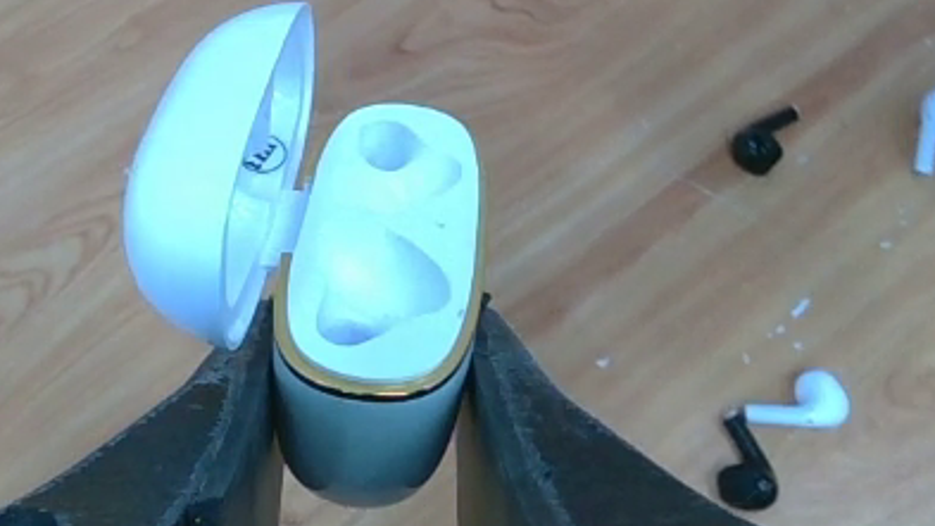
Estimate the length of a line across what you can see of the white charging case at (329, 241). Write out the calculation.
Actual span ≈ 4.7 cm
Edge pixels: (181, 67), (458, 393)
Apparent span = sqrt((458 - 181)^2 + (393 - 67)^2) = 428 px
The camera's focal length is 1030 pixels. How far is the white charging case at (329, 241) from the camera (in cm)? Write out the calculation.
Distance from the camera = focal length * actual span / apparent span = 1030 * 4.7 / 428 = 11.3 cm
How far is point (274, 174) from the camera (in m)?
0.120
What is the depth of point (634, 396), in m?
0.344
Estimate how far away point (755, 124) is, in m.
0.369
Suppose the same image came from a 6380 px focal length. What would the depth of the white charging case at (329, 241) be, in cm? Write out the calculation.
Distance from the camera = focal length * actual span / apparent span = 6380 * 4.7 / 428 = 70.1 cm
